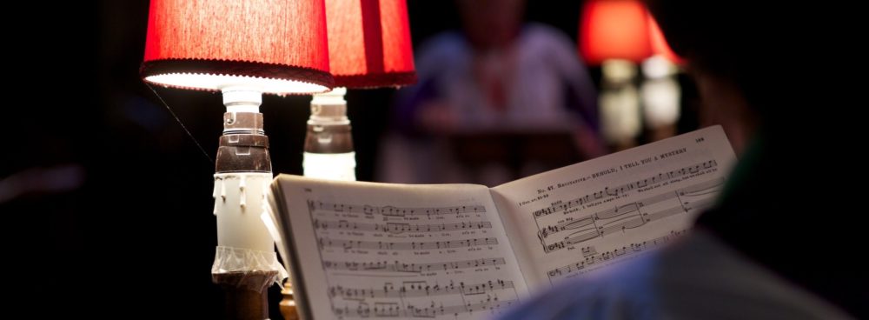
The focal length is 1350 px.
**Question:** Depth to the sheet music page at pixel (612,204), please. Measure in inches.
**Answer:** 38.2 inches.

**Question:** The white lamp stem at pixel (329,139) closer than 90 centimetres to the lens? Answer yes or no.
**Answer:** No.

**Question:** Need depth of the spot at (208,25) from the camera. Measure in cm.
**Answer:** 93.6 centimetres.

